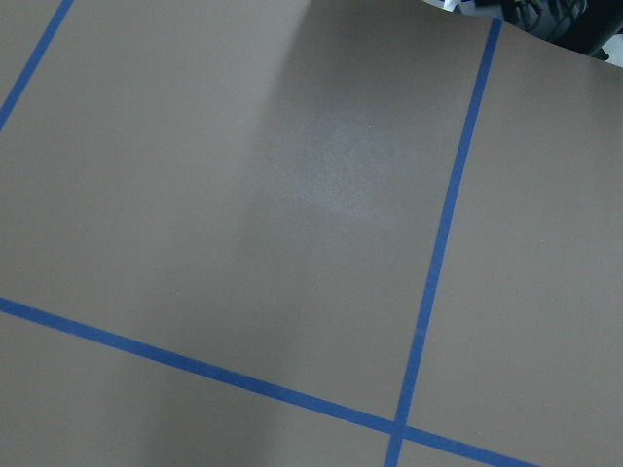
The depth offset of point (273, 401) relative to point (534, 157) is -71 millimeters.
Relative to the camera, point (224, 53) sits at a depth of 425 millimeters.
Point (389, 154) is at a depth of 415 millimeters.
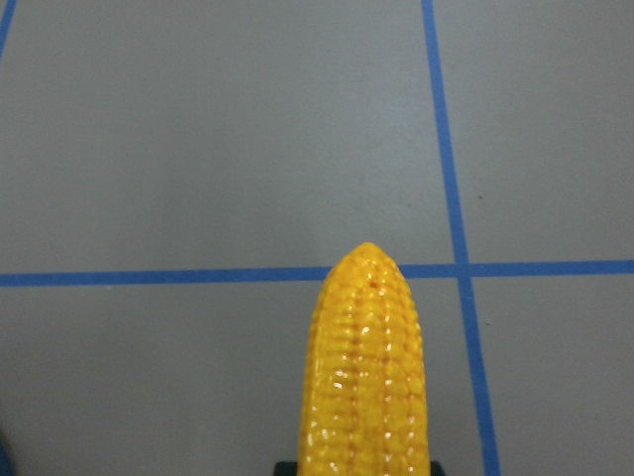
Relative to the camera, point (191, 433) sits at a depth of 301 millimeters.
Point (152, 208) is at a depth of 358 millimeters.
